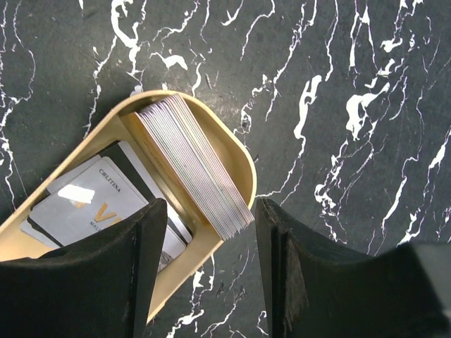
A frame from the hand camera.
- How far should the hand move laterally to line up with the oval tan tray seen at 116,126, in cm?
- To be in line with the oval tan tray seen at 116,126, the fingertips should slide 6.0 cm left.
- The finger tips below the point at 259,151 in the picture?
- Yes.
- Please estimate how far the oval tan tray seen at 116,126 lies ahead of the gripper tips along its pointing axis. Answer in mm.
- Counting only the direction the gripper points, the oval tan tray seen at 116,126 is ahead of the jaw tips by 51 mm.
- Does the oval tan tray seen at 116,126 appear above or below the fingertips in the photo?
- The oval tan tray seen at 116,126 appears above the fingertips in the photo.
